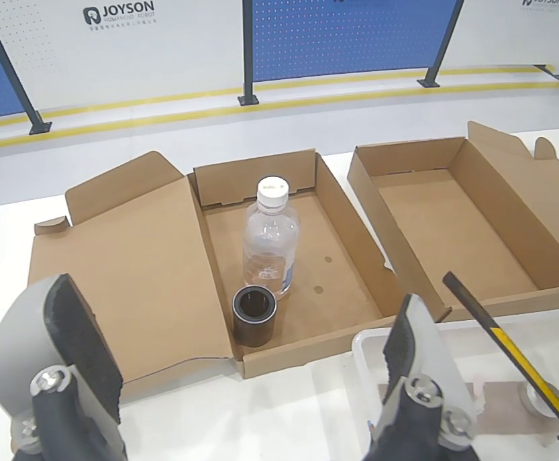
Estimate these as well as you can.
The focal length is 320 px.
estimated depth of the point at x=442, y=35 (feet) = 9
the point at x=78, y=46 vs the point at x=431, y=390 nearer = point at x=431, y=390
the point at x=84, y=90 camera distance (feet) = 7
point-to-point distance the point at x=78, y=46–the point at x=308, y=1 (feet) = 5
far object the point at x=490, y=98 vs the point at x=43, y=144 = point at x=490, y=98
